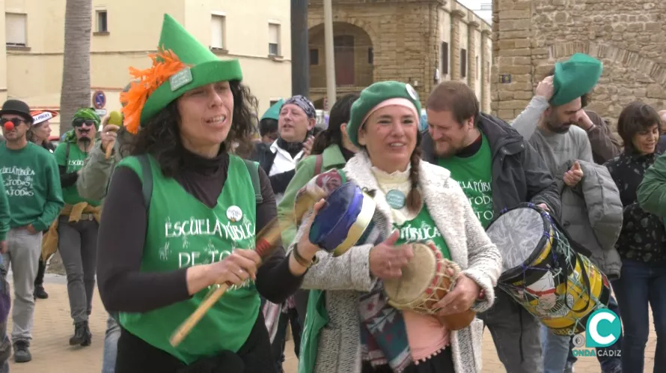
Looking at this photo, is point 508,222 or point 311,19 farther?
point 311,19

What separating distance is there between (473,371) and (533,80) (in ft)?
56.7

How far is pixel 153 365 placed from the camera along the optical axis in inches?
121

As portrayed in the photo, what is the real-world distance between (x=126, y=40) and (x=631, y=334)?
29863 millimetres

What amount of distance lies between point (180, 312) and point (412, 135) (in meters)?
1.21

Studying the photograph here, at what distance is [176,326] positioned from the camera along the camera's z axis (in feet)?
9.93

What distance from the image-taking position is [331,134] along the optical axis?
5.59 m

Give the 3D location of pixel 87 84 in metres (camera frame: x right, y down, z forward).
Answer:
(-3.57, -1.49, 13.72)

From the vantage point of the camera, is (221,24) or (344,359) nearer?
(344,359)

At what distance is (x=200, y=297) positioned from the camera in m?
3.05

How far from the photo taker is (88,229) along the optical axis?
337 inches

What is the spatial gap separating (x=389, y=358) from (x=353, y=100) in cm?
246

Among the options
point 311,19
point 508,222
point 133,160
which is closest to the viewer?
point 133,160

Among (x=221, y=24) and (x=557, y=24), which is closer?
(x=557, y=24)

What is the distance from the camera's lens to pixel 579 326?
4.58 meters

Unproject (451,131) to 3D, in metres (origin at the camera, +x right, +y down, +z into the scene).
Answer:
(0.61, -0.28, 4.83)

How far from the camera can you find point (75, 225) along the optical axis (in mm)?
8531

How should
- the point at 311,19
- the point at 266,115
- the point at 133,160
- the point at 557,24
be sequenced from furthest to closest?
the point at 311,19 > the point at 557,24 > the point at 266,115 > the point at 133,160

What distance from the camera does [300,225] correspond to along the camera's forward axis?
11.3 ft

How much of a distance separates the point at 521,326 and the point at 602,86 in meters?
16.2

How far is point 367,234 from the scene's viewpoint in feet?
11.6

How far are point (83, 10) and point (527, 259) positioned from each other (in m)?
10.5

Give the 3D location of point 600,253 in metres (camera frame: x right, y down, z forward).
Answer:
(1.67, 0.42, 5.86)
